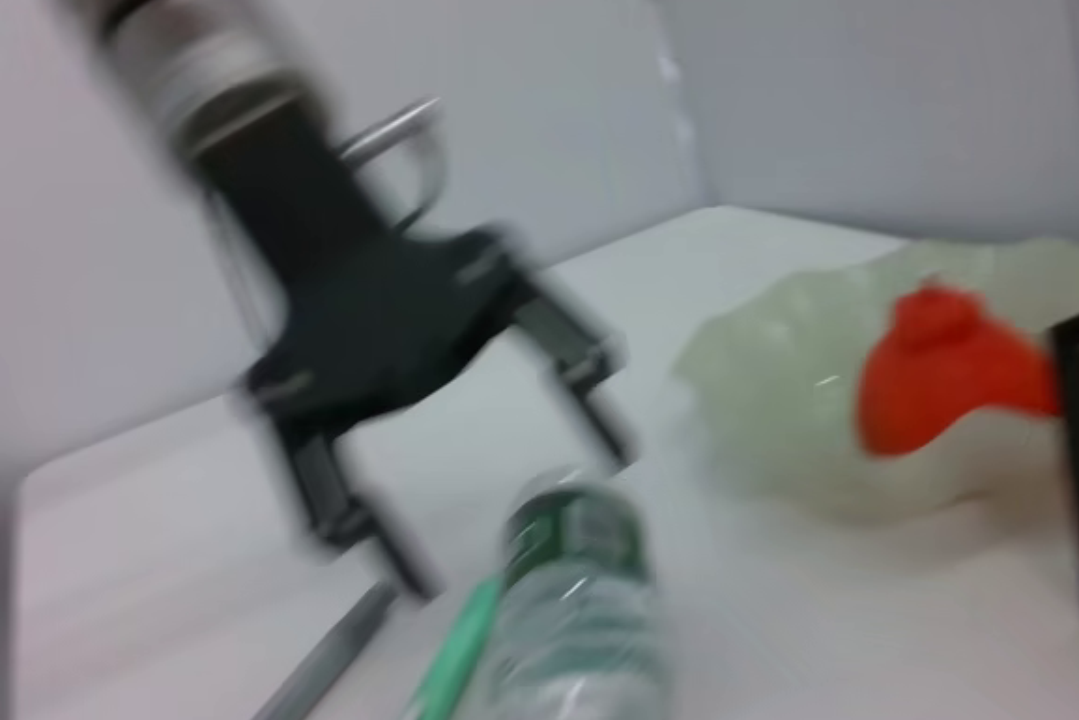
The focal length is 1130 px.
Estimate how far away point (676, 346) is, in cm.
71.1
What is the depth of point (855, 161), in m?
0.823
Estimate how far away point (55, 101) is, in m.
0.770
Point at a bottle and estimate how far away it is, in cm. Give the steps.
Location: (582, 670)
Edges: (500, 608), (659, 608)
Apparent size = 659 - 500 = 159 px
Actual size ≈ 5.4 cm
Depth = focal length × actual size / apparent size = 1130 × 5.4 / 159 = 38.4 cm
